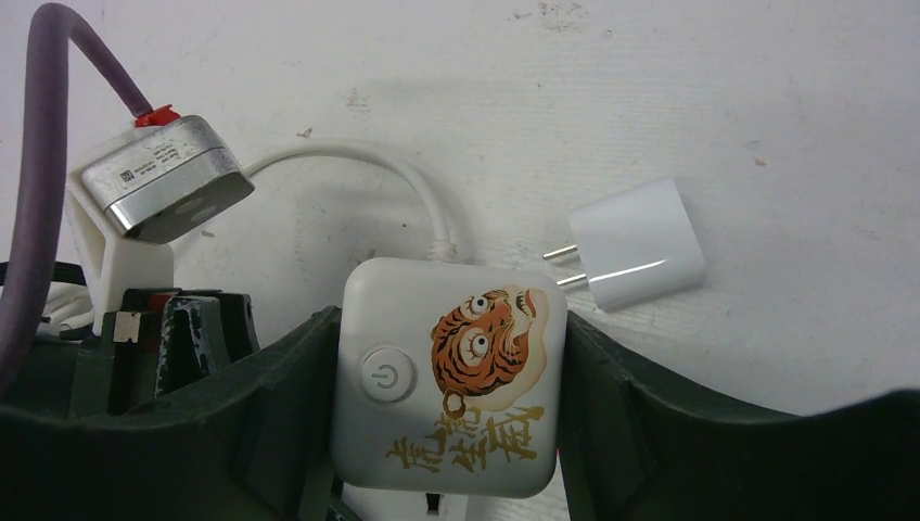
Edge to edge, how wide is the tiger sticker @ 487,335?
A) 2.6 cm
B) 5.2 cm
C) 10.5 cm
A)
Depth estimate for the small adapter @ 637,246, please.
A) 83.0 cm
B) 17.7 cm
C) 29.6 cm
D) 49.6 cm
B)
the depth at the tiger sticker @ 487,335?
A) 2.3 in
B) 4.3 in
B)
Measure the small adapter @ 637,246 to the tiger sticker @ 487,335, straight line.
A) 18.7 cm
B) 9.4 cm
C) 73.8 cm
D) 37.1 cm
B)
